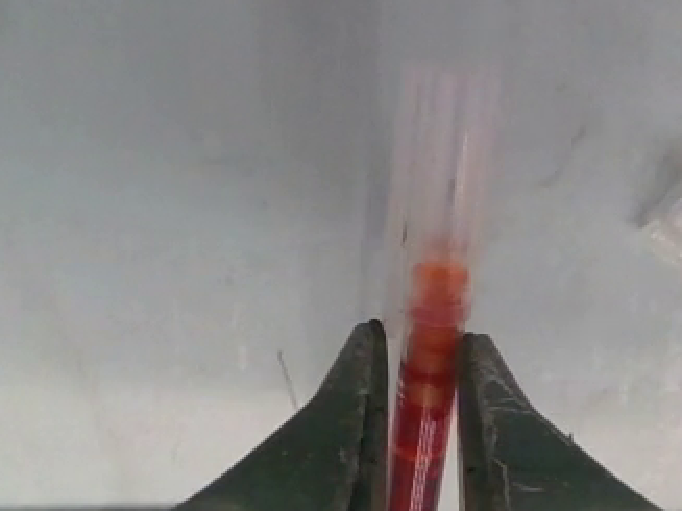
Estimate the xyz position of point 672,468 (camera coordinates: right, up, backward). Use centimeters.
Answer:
(6.7, -4.3, -17.4)

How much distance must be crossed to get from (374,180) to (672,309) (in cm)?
6.2

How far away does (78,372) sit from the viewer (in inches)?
6.98

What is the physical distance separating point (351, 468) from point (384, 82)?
8.5cm

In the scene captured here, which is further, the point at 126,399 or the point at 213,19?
the point at 126,399

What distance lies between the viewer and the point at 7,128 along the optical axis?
16.5 centimetres

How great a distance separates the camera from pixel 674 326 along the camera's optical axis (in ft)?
0.55

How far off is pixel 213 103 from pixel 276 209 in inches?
0.86

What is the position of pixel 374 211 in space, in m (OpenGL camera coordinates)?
(0.006, 0.008, -0.164)

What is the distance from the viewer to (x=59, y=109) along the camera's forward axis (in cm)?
16.4

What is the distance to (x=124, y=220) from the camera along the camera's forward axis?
16.8cm

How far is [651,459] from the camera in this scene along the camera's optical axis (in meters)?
0.17

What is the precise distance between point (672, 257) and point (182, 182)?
3.60 inches

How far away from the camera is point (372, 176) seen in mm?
163

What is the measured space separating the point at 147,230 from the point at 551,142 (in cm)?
7.5

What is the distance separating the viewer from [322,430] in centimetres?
10.2

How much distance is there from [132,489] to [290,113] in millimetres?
82

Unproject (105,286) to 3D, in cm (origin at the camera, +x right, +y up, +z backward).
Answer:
(-4.3, -0.6, -17.2)

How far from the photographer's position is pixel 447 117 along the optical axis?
6.25 inches
